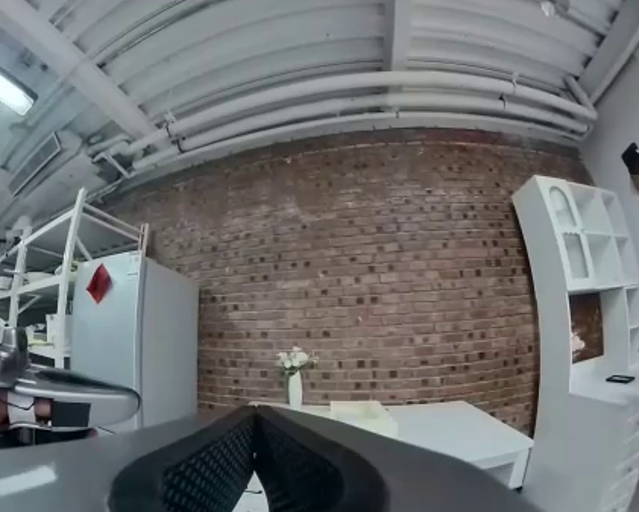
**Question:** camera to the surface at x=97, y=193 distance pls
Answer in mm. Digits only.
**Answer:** 1570

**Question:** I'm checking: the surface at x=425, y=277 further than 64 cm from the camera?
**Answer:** Yep

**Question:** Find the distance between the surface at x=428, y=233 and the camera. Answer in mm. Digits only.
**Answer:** 1413

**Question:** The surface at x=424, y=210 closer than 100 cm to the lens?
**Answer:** Nope

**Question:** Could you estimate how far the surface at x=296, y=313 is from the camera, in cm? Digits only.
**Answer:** 129.1

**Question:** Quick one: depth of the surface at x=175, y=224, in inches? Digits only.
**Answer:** 61.0

